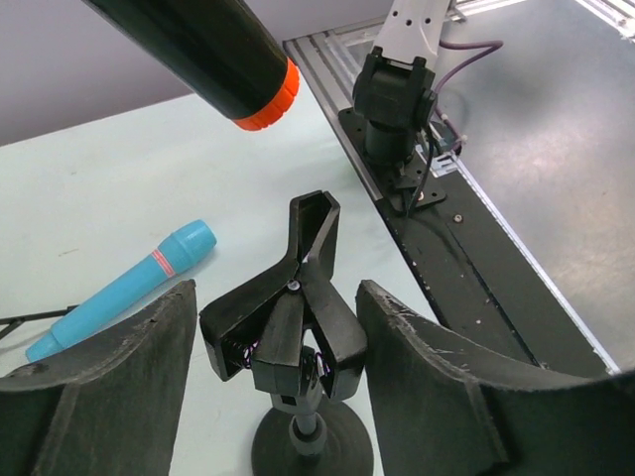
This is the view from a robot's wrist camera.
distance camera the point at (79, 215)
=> Looks like 54.5 cm.
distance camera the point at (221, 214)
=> Looks like 54.2 cm.
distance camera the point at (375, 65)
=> Looks like 45.8 cm.
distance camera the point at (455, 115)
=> Looks like 62.9 cm.
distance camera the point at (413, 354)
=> Looks like 8.6 cm.
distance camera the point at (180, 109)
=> Looks like 65.6 cm.
